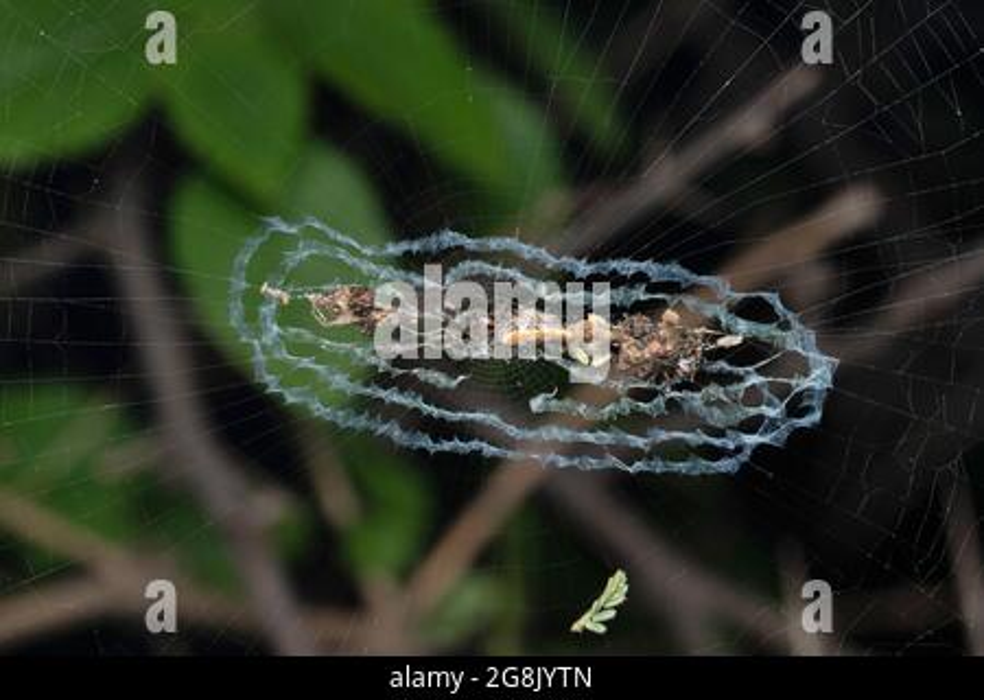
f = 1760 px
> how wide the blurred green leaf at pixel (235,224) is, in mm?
24 millimetres.
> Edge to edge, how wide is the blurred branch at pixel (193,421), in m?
0.006 metres.
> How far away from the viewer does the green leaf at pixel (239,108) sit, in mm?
196 millimetres.
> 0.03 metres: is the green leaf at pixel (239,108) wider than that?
No.
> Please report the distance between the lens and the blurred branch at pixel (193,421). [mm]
223 millimetres.
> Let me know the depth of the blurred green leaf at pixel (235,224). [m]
0.202 metres.
